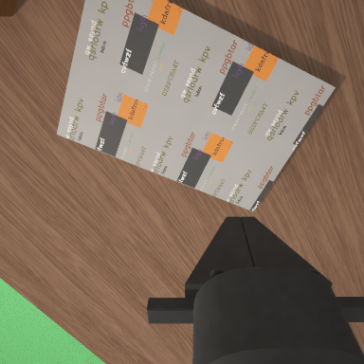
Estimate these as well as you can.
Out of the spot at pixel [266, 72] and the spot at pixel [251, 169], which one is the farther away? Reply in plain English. The spot at pixel [251, 169] is deeper.
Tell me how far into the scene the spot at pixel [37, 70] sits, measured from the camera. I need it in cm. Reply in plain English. About 28.4cm.
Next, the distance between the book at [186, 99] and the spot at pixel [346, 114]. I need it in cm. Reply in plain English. 15.7cm or so.
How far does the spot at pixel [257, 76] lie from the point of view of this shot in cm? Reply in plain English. The camera is 25.7cm from the spot at pixel [257, 76].
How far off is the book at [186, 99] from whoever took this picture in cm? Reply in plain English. About 27.3cm from the camera.
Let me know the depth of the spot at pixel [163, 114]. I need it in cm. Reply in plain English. Maybe 28.3cm.
